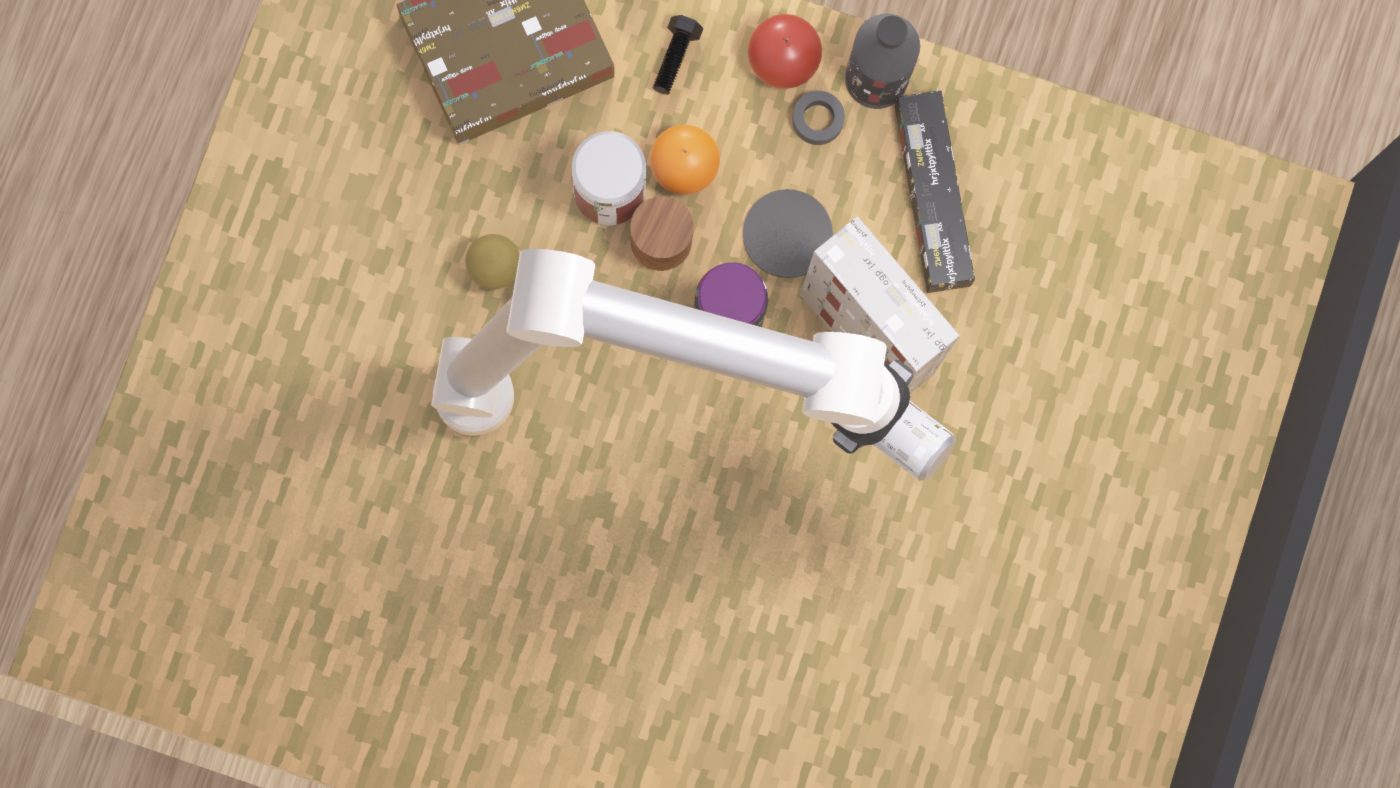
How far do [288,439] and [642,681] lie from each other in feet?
1.430

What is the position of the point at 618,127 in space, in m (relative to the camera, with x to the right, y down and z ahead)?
(-0.085, -0.277, 2.944)

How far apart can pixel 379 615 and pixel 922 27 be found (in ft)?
4.041

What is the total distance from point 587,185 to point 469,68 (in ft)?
0.635

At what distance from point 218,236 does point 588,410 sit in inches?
16.58

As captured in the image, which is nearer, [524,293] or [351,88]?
[524,293]

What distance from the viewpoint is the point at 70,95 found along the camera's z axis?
3.624m

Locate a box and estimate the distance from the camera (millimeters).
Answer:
[934,191], 2903 millimeters

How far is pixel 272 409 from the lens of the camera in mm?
2888

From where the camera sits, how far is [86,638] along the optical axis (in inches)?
112.06

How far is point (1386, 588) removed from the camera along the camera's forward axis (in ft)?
11.713

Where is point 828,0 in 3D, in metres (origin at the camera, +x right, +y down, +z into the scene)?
(0.166, -0.509, 3.671)

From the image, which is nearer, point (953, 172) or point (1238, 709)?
point (1238, 709)

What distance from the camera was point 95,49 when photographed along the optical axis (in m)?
3.635

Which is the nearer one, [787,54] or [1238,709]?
[1238,709]

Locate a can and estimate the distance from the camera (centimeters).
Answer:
[608,177], 282.3 centimeters

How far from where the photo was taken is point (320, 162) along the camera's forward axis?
2930 millimetres

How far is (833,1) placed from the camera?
367.1 cm

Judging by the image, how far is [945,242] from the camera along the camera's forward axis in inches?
113.98
